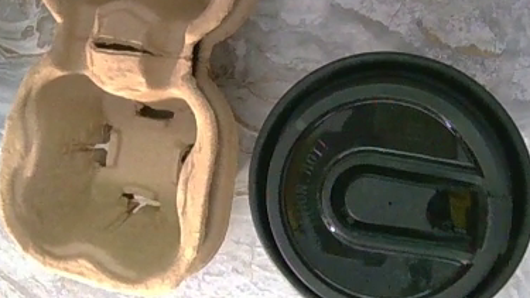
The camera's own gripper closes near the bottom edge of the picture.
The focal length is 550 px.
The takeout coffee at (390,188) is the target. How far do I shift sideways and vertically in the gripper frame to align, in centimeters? 4 cm to the right; 2 cm down
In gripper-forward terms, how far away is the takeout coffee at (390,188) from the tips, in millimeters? 62 mm
